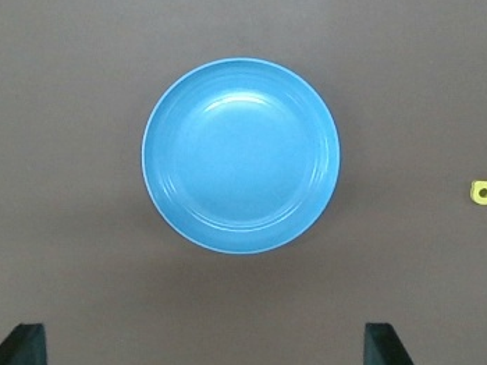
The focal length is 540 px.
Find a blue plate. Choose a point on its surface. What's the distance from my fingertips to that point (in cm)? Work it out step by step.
Where the fingertips would meet: at (207, 335), depth: about 16.4 cm
Blue plate: at (241, 138), depth: about 55.6 cm
Ahead = object depth - fingertip depth = 55.6 - 16.4 = 39.2 cm
Right of the fingertips: about 1.1 cm
Down from the fingertips: about -5.5 cm
Total distance = sqrt(ahead^2 + right^2 + down^2) = sqrt(39.2^2 + 1.1^2 + (-5.5)^2) = 39.6 cm
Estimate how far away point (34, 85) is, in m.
0.550
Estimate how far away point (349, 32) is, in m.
0.553
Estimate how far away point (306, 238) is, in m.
0.571
